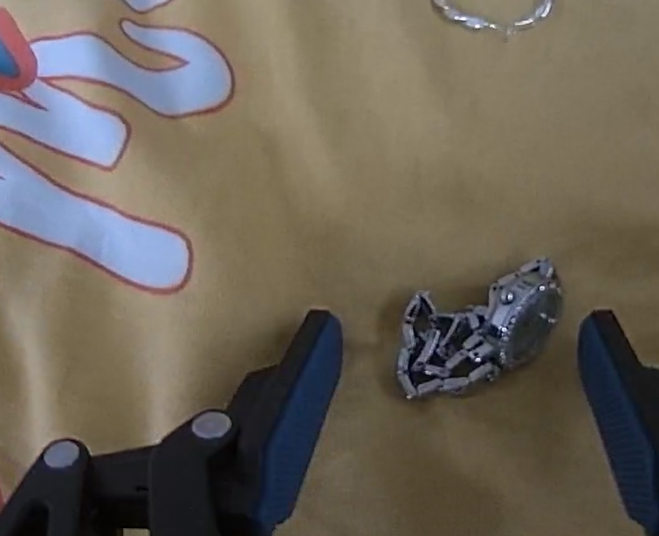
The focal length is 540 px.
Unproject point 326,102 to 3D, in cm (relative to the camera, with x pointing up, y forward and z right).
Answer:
(4.3, 13.7, -0.2)

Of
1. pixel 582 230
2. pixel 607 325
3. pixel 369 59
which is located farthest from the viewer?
pixel 369 59

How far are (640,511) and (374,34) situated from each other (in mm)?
136

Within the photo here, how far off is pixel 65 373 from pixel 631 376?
12.7 centimetres

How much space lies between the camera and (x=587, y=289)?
0.117 meters

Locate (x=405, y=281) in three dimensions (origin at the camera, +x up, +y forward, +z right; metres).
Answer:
(-0.003, 0.123, 0.017)

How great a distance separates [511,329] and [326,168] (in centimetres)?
5.9

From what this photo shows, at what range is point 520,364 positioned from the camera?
4.52 inches

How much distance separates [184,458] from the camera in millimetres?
78

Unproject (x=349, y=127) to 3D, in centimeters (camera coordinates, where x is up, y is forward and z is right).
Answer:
(3.6, 13.5, 0.5)

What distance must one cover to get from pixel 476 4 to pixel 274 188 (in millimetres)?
86

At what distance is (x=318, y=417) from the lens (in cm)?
10.4

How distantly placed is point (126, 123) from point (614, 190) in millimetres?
133

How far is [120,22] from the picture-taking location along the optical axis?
149 mm

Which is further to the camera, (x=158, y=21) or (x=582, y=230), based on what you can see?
(x=158, y=21)

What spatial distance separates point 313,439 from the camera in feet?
0.329

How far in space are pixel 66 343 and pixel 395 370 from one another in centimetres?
8.3

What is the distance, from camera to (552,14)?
144mm

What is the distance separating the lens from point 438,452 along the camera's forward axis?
11.1 cm

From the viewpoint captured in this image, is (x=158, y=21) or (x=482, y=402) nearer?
(x=482, y=402)

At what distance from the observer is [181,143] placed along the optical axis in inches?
5.31

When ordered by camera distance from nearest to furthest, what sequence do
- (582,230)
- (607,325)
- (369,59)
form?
(607,325) < (582,230) < (369,59)
